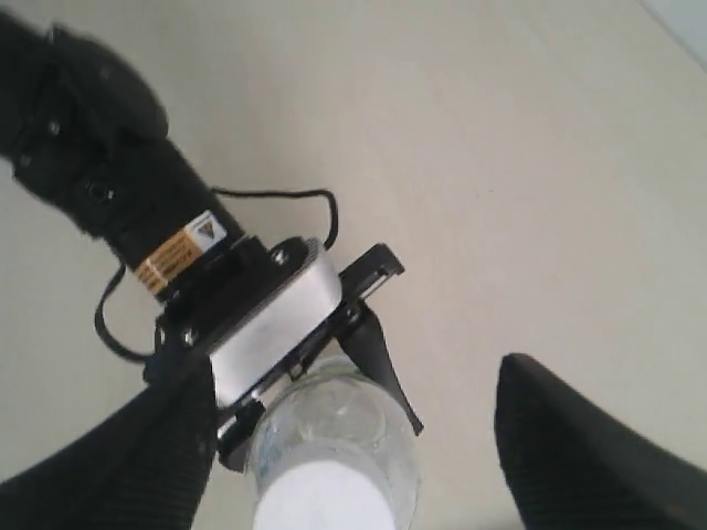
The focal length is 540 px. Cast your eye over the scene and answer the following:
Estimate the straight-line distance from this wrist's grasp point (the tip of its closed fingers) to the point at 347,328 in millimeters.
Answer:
173

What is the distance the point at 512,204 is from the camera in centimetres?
44.6

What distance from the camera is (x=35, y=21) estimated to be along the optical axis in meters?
0.61

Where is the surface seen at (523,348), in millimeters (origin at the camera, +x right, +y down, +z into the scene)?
(123, 75, 392)

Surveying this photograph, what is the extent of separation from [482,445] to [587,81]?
19.30 inches

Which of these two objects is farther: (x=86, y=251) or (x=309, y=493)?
(x=86, y=251)

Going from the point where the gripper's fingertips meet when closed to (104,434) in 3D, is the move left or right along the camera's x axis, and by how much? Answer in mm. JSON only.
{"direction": "left", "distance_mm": 38}

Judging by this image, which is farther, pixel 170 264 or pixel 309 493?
pixel 170 264

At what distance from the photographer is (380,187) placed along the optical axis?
46.8 centimetres

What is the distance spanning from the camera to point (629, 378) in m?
0.37

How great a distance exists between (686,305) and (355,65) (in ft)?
1.15

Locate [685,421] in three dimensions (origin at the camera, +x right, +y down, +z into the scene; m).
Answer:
(0.217, 0.116, 0.357)

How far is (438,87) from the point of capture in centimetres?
51.0

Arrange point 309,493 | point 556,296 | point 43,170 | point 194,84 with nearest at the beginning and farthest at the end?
1. point 309,493
2. point 43,170
3. point 556,296
4. point 194,84

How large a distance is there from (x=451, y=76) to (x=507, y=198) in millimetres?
140

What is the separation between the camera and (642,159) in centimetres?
45.2

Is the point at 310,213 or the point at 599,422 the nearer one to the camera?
the point at 599,422

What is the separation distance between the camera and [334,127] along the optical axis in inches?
19.72

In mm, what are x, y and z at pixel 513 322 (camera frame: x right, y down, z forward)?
(119, 58, 401)

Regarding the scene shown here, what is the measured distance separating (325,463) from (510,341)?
27.3cm

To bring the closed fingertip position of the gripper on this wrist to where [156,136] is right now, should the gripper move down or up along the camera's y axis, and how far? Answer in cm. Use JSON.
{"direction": "up", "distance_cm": 8.8}

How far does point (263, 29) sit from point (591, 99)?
328mm

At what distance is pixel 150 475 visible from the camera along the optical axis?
73mm

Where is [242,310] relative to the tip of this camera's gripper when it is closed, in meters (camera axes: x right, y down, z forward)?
(-0.044, -0.007, 0.094)

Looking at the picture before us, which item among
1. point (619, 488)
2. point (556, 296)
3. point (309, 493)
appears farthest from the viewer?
point (556, 296)

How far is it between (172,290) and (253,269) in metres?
0.06

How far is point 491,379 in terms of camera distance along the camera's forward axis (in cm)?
38.5
